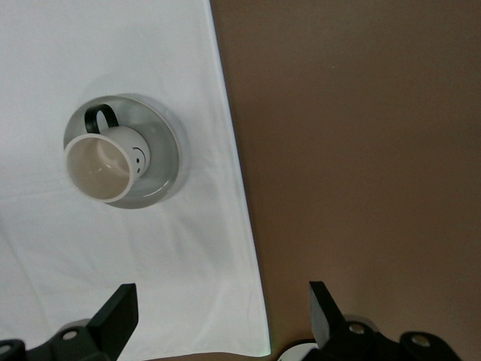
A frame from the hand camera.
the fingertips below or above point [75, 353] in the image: above
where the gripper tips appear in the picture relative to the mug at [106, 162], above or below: below
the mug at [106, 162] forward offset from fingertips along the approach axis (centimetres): 31.1
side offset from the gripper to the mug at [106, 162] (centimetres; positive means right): -20.4
